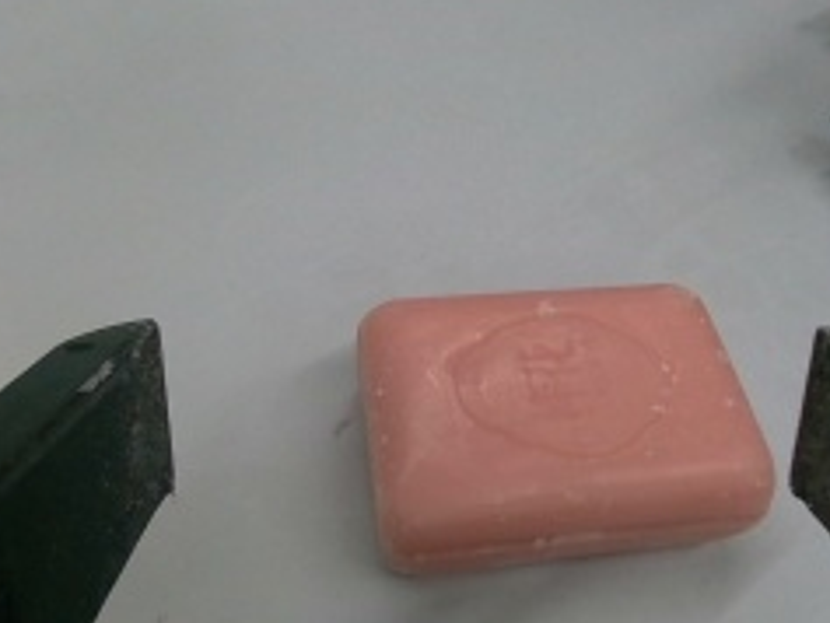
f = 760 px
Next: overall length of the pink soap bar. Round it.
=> around 0.07 meters
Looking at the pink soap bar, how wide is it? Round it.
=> around 0.05 meters
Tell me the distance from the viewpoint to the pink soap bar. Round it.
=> around 0.14 meters
